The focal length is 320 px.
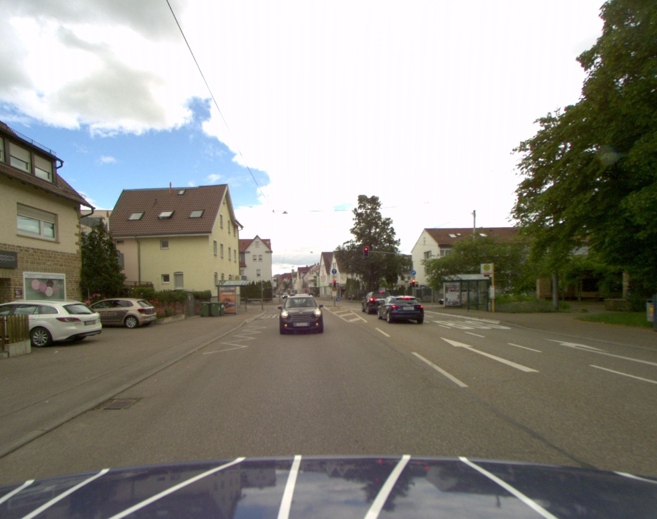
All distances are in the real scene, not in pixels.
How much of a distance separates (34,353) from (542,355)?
1483 cm

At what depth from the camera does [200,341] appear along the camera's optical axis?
1146cm

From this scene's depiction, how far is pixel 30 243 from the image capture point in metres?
13.8

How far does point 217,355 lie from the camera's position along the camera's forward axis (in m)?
8.79

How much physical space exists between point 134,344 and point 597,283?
43.9 m

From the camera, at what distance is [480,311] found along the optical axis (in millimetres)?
26043

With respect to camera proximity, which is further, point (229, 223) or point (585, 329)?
point (229, 223)

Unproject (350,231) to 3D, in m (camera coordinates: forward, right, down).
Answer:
(54.29, 3.20, -4.34)

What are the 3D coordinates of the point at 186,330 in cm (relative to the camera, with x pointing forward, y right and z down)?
(1480, -701, 344)

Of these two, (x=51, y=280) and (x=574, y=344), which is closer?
(x=574, y=344)

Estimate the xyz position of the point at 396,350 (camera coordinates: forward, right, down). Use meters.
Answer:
(9.74, 2.00, 2.77)

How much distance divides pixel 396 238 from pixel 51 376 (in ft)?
177

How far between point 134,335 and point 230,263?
2112cm

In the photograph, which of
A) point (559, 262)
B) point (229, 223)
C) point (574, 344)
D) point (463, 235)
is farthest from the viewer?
point (463, 235)

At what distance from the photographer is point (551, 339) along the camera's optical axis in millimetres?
12617

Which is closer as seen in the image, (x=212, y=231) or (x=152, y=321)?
(x=152, y=321)

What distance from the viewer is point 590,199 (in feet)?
49.7

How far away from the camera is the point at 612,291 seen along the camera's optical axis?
3451 cm

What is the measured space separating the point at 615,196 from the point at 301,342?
1497 centimetres

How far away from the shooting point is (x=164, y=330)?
1455 cm

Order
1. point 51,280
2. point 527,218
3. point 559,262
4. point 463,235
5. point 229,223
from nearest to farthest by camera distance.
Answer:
point 51,280 < point 559,262 < point 527,218 < point 229,223 < point 463,235

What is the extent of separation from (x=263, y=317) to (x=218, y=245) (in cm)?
1017

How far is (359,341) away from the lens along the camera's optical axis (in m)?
11.7
